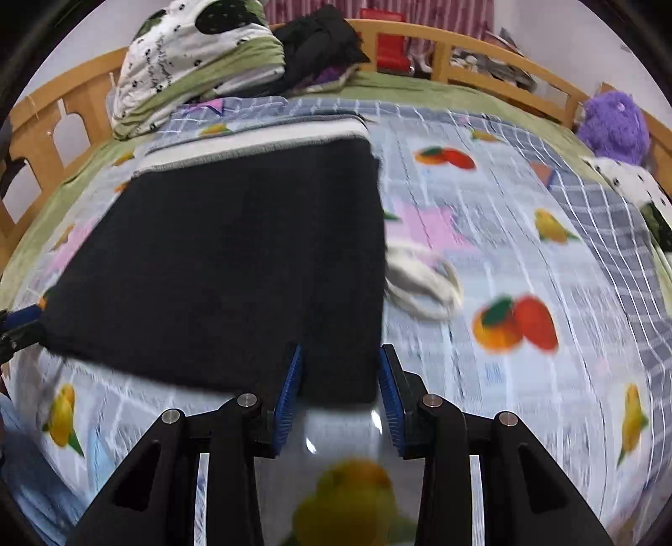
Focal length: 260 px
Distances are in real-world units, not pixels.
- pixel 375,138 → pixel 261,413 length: 36.3 cm
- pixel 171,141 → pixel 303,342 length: 50.7 cm
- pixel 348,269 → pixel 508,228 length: 19.2 cm
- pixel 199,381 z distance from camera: 12.5 cm
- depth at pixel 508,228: 22.3 cm
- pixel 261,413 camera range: 7.3 cm
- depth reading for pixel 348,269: 14.7 cm
